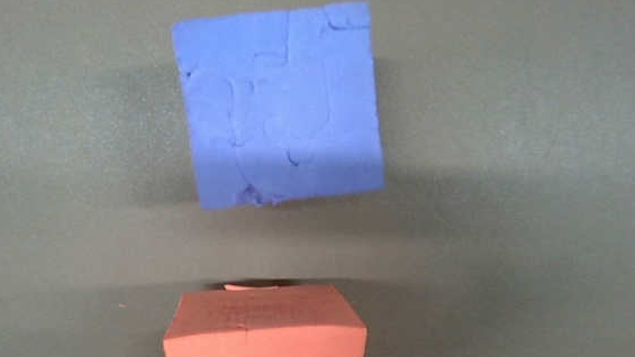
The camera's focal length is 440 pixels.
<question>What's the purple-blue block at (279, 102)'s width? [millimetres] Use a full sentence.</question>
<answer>To grasp the purple-blue block at (279, 102), the gripper must open about 60 millimetres.</answer>
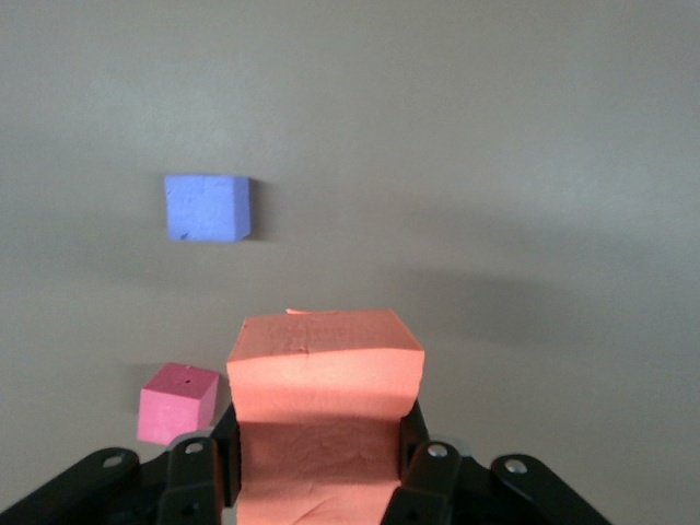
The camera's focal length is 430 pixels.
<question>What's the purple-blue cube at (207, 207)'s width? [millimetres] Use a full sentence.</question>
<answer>To grasp the purple-blue cube at (207, 207), the gripper must open about 81 millimetres.</answer>
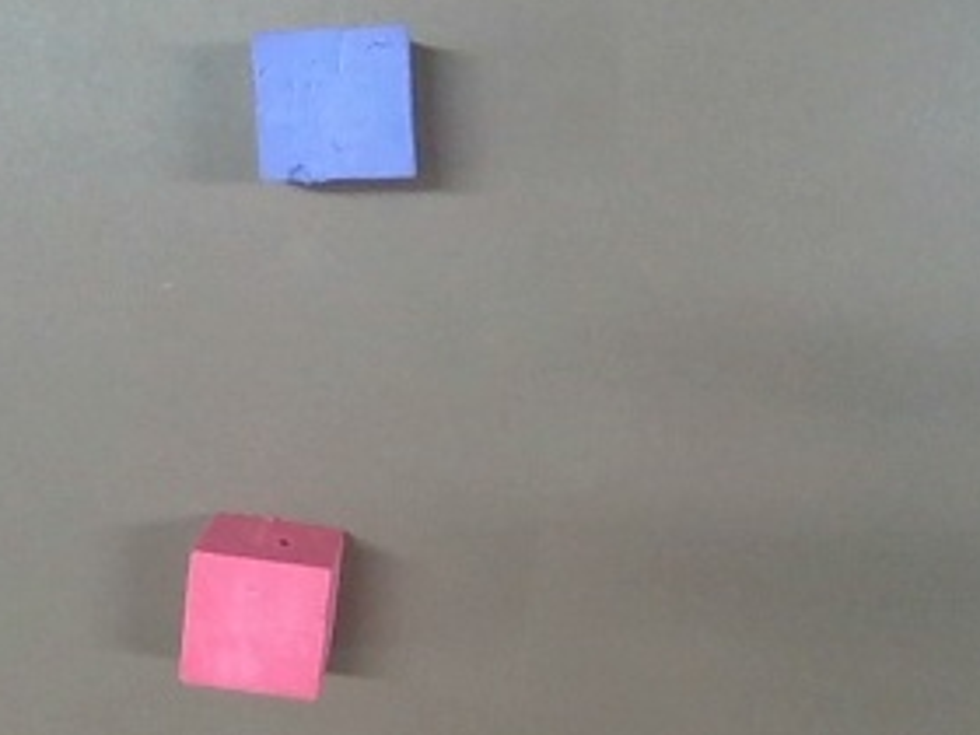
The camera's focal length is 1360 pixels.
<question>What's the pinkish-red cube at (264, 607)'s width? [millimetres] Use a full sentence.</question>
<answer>To grasp the pinkish-red cube at (264, 607), the gripper must open about 66 millimetres.</answer>
